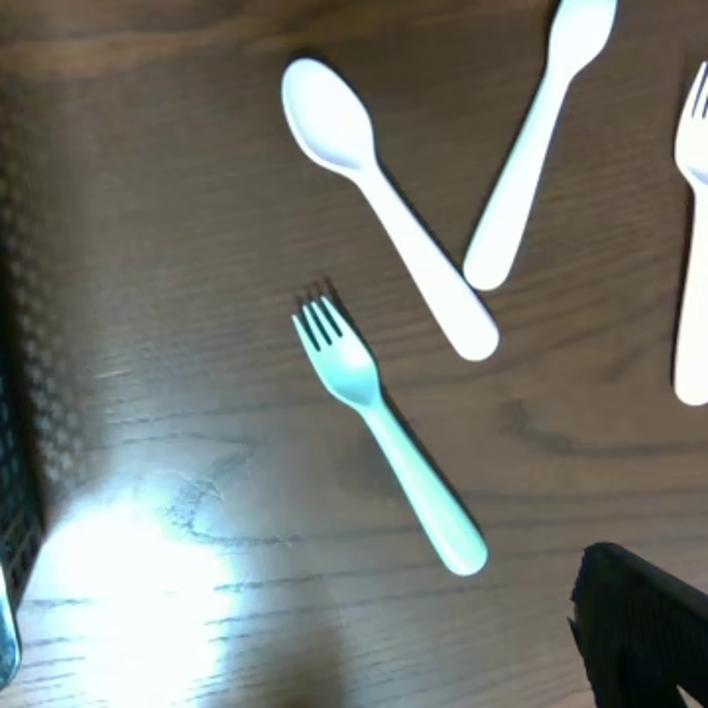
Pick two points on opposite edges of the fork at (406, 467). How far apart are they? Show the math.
Actual size ~ 15.8 cm
Edges: (306, 303), (471, 573)
Size in pixels = sqrt((471 - 306)**2 + (573 - 303)**2) = 316 px
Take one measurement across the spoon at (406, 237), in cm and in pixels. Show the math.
Actual size ~ 15.9 cm
Edges: (291, 65), (486, 356)
Size in pixels = sqrt((486 - 291)**2 + (356 - 65)**2) = 350 px
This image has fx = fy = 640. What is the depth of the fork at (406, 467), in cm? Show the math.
Distance from the camera = focal length * actual size / size in pixels = 640 * 15.8 / 316 = 32.0 cm
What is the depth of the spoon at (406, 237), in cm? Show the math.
Distance from the camera = focal length * actual size / size in pixels = 640 * 15.9 / 350 = 29.1 cm
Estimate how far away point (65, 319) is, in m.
0.296
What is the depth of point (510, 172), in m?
0.294
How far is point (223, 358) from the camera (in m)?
0.302
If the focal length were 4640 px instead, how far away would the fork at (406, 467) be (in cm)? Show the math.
Distance from the camera = focal length * actual size / size in pixels = 4640 * 15.8 / 316 = 232.0 cm
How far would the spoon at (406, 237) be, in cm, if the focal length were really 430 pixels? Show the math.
Distance from the camera = focal length * actual size / size in pixels = 430 * 15.9 / 350 = 19.5 cm
